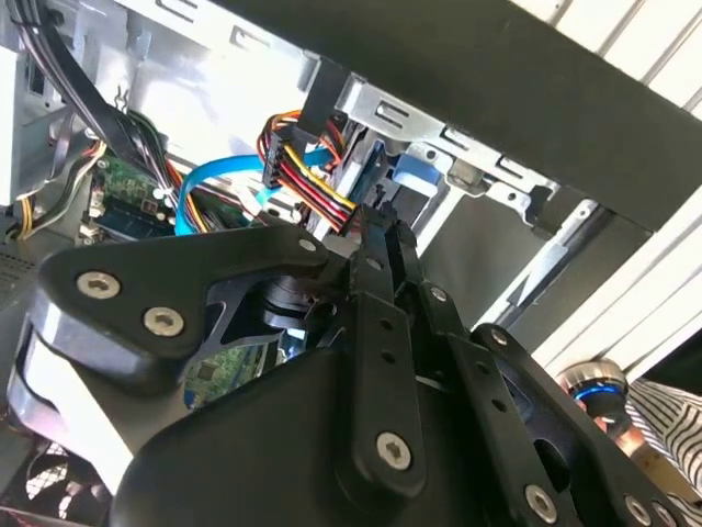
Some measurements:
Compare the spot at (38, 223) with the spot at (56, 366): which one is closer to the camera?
spot at (56, 366)
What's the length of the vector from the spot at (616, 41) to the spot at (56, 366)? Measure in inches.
13.6
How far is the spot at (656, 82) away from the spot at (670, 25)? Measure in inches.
1.3
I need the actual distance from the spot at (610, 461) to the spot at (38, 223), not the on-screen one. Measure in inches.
15.0
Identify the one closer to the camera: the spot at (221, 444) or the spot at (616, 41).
spot at (221, 444)
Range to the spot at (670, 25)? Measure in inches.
10.8
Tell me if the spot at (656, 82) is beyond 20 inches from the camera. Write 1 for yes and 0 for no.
0
